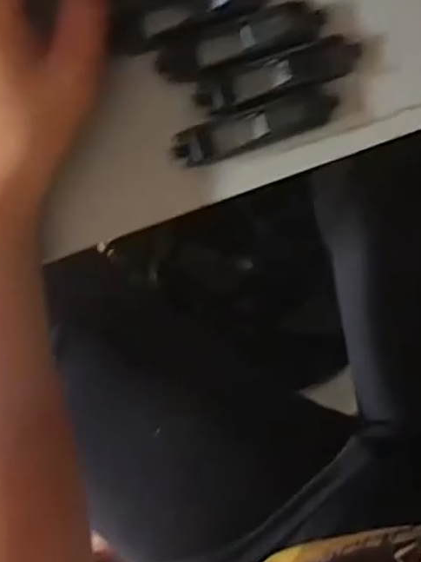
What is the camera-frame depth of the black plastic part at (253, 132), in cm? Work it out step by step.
Edges: (171, 155), (338, 100)
Physical size across the line of sight ≈ 7.8 cm
Size in the image = √((338 − 171)² + (155 − 100)²) = 176 px
Focal length ≈ 670 px
Depth = focal length × physical size / size in the image = 670 × 7.8 / 176 = 29.7 cm
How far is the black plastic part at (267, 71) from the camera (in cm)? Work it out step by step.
Edges: (194, 100), (361, 50)
Physical size across the line of sight ≈ 7.7 cm
Size in the image = √((361 − 194)² + (100 − 50)²) = 174 px
Depth = focal length × physical size / size in the image = 670 × 7.7 / 174 = 29.6 cm
